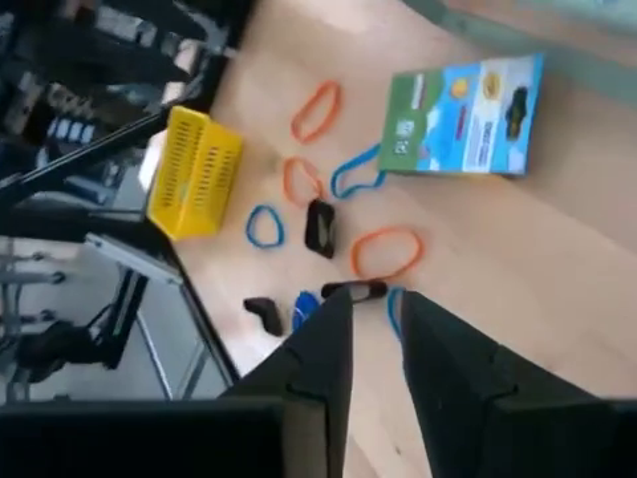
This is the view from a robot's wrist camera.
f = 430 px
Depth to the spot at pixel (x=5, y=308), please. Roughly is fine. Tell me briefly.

About 4413 millimeters.

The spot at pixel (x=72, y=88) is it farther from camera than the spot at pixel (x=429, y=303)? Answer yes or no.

Yes

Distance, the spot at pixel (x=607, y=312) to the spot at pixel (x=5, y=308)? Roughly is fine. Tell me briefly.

5343 millimeters

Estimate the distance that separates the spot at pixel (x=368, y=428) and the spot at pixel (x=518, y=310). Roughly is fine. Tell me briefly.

~157 millimeters

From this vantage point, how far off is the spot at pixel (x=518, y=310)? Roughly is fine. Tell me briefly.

Somewhere near 260 millimeters.

